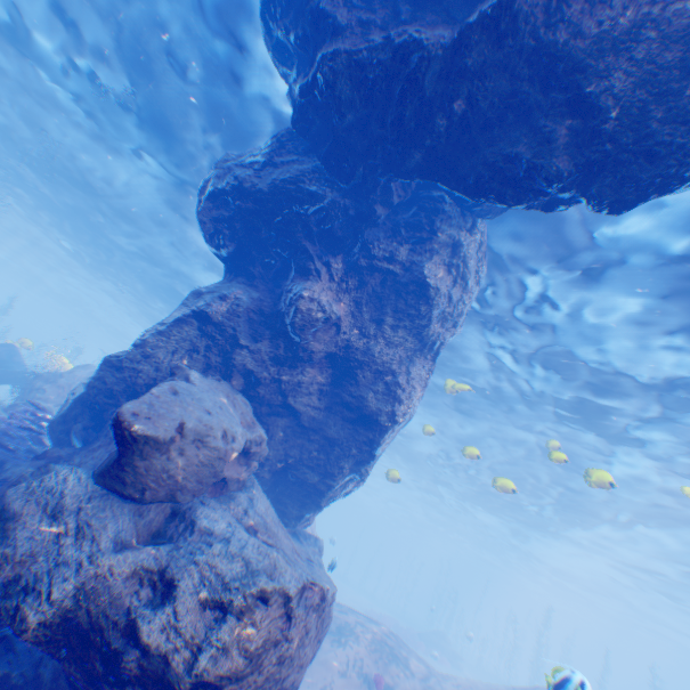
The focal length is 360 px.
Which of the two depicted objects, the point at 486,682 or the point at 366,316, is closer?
the point at 366,316

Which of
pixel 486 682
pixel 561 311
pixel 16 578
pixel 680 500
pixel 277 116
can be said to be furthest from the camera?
pixel 680 500

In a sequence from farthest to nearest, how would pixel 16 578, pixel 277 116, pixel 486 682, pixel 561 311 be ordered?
pixel 486 682 → pixel 561 311 → pixel 277 116 → pixel 16 578

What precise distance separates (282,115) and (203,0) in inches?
115

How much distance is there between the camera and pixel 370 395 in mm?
8855

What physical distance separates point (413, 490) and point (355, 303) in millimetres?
41429

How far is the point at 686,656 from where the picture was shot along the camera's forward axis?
167 ft

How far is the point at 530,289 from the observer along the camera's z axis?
37.1 feet

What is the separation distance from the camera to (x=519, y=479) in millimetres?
25142

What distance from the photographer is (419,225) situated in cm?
843

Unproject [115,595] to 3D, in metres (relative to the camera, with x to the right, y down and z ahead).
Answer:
(-2.59, 2.83, 4.21)

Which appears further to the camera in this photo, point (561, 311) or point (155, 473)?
point (561, 311)

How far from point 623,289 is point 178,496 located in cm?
1166

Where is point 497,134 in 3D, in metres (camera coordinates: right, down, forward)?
(2.40, -3.32, 5.66)

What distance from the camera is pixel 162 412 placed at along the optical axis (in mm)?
5339

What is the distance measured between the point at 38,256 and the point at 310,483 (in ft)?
135

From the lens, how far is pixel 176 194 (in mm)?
16152

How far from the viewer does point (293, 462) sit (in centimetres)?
939

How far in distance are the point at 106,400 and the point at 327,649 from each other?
10.2 m

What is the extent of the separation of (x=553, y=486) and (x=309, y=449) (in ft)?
69.0

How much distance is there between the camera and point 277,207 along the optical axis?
791cm

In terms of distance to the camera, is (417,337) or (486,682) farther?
(486,682)

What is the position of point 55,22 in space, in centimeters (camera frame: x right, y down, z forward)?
(-910, -1015, 1145)
